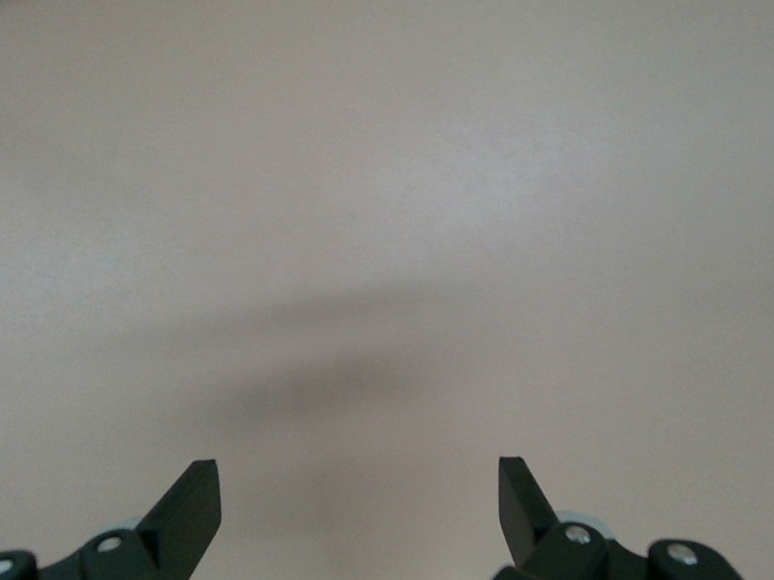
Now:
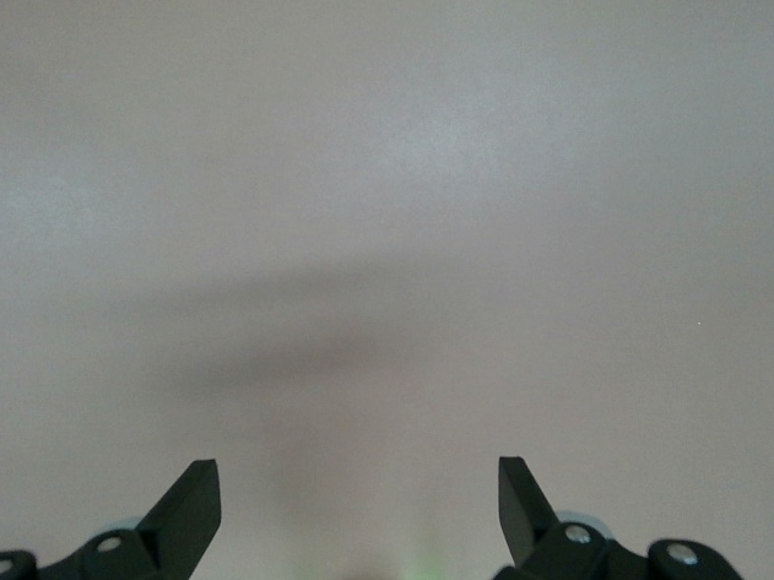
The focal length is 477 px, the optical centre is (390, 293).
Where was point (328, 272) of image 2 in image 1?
[383, 351]
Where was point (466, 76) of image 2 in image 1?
[524, 138]
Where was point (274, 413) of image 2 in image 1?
[329, 504]
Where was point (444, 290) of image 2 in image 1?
[511, 364]
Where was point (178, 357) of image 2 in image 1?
[226, 445]
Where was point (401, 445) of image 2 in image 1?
[470, 537]
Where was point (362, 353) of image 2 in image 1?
[423, 436]
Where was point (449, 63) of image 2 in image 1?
[505, 126]
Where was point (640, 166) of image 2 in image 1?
[722, 221]
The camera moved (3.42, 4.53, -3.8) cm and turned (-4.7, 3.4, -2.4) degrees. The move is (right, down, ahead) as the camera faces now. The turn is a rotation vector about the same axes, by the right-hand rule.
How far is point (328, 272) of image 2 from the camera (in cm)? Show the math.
Same point in image 1: (383, 351)
Lens distortion: small
Without the rotation = (383, 351) rotated by (4.7, -3.4, 2.4) degrees = (353, 311)
Shift in y = 311 - 272 = 39 px
Pixels from centre = 311 - 293 = 18 px
Depth = (focal length × move down - pixels from centre × move ahead) / shift = (477 × 4.53 - 18 × (-3.8)) / 39 = (2160.81 - (-68.4)) / 39 = 2229.21 / 39 = 57.2 cm
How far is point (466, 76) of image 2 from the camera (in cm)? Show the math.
Same point in image 1: (524, 138)
Lens distortion: small
Without the rotation = (524, 138) rotated by (4.7, -3.4, 2.4) degrees = (505, 102)
Shift in x = 505 - 466 = 39 px
Pixels from centre = 505 - 390 = 115 px
Depth = (focal length × move right - pixels from centre × move ahead) / shift = (477 × 3.42 - 115 × (-3.8)) / 39 = (1631.34 - (-437)) / 39 = 2068.34 / 39 = 53.0 cm
